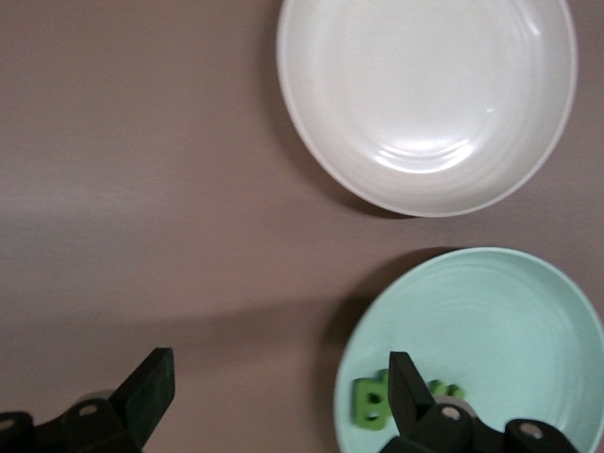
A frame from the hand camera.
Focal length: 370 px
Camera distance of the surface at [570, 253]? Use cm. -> The surface at [570, 253] appears at a camera distance of 27.1 centimetres.
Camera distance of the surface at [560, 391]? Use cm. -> The surface at [560, 391] appears at a camera distance of 25.9 centimetres.
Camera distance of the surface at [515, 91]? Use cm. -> The surface at [515, 91] appears at a camera distance of 24.8 centimetres.
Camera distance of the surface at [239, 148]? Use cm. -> The surface at [239, 148] appears at a camera distance of 23.5 centimetres.
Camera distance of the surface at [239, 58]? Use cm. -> The surface at [239, 58] appears at a camera distance of 23.2 centimetres.
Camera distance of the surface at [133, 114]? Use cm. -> The surface at [133, 114] appears at a camera distance of 22.5 centimetres.
